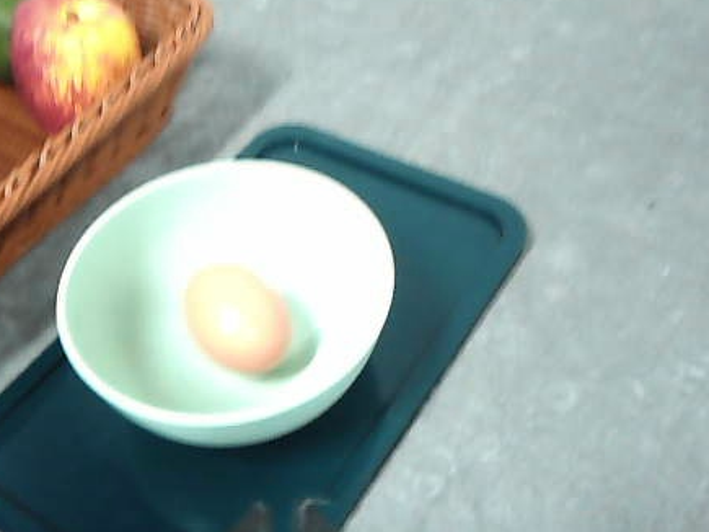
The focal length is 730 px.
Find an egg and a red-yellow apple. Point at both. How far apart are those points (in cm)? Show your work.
Egg: pixel (238, 320), depth: about 30.9 cm
Red-yellow apple: pixel (75, 39), depth: about 37.5 cm
Difference in the image plane: about 16.9 cm
Depth difference = 37.5 - 30.9 = 6.6 cm
Total distance = sqrt(difference in the image plane^2 + depth difference^2) = sqrt(16.9^2 + 6.6^2) = 18.1 cm
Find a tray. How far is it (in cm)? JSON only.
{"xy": [119, 508], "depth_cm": 30.6}
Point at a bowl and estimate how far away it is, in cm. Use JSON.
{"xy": [277, 219], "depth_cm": 34.0}
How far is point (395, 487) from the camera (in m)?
0.305
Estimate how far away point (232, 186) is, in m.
0.335
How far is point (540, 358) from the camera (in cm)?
33.3
